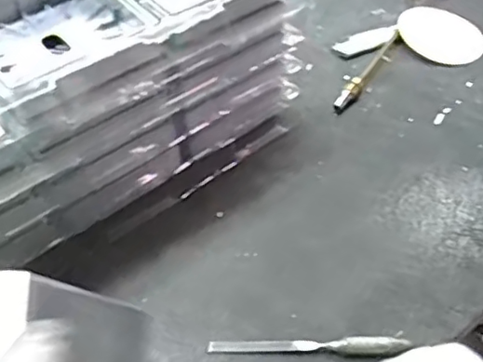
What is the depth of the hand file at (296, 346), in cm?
52.8
